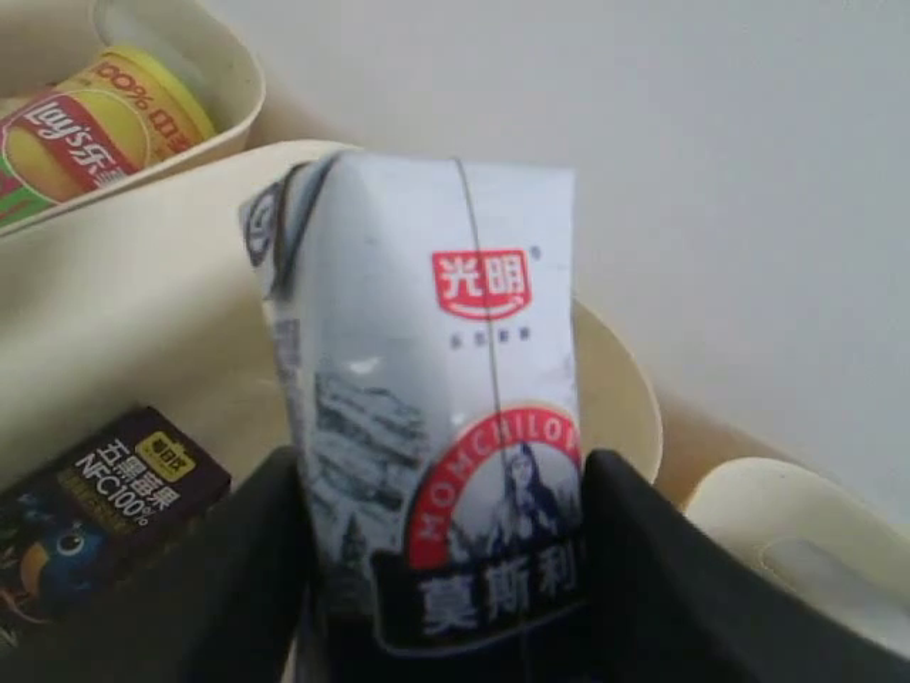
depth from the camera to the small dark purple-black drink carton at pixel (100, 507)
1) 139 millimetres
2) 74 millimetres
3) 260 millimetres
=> 3
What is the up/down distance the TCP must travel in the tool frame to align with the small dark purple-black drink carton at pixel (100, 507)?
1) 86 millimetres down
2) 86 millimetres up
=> 1
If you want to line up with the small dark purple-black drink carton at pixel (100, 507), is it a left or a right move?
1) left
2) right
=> 1
